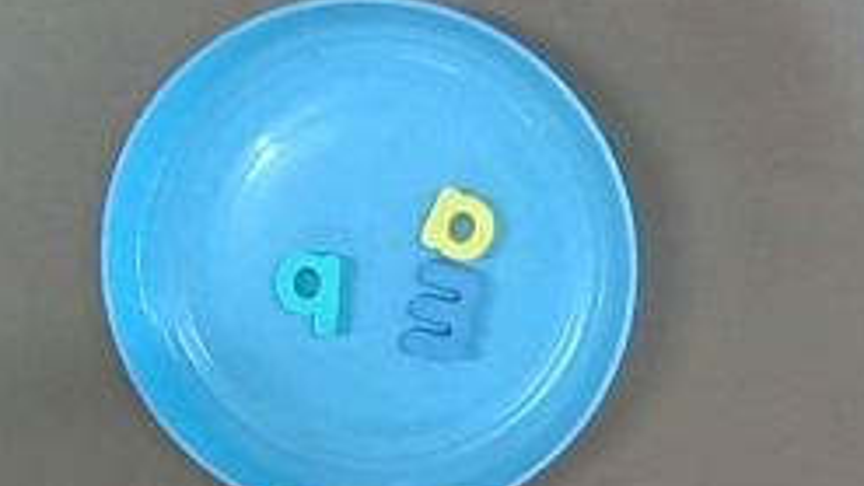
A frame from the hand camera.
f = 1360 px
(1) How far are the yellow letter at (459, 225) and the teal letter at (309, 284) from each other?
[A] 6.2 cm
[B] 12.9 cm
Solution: [A]
